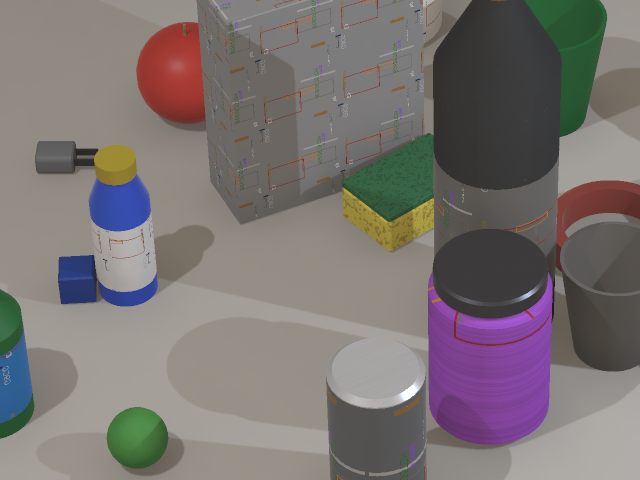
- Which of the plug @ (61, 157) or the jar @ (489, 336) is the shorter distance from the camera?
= jar
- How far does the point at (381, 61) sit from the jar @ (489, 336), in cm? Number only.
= 31
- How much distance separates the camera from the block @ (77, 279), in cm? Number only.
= 206
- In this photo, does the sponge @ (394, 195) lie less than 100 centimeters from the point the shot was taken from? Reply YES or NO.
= NO.
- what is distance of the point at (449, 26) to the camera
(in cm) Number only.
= 232
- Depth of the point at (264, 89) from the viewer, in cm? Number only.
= 207
